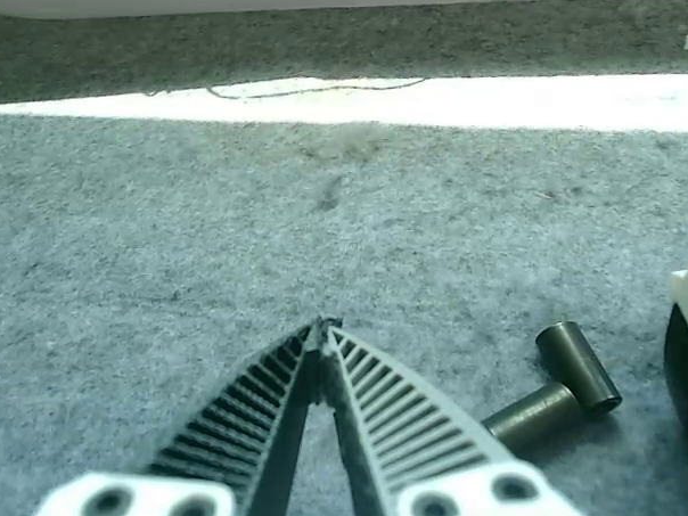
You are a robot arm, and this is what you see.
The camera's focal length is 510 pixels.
- how far apart point (x=275, y=111) and the sunlit strip at (x=534, y=104)
a) 17 centimetres
b) 9 centimetres
- a) 17 centimetres
- how far apart point (x=185, y=489) and point (x=88, y=130)
a) 17 centimetres
b) 9 centimetres
c) 4 centimetres
d) 35 centimetres
- d) 35 centimetres
- how far apart point (x=516, y=293) and point (x=554, y=271)
a) 4 centimetres
b) 2 centimetres
- b) 2 centimetres
- how far apart point (x=529, y=317) and point (x=203, y=158)
a) 11 centimetres
b) 21 centimetres
c) 82 centimetres
d) 42 centimetres
- b) 21 centimetres
- Which has the lower depth value, point (x=516, y=293) or the sunlit strip at (x=534, y=104)?
a) the sunlit strip at (x=534, y=104)
b) point (x=516, y=293)
- b) point (x=516, y=293)
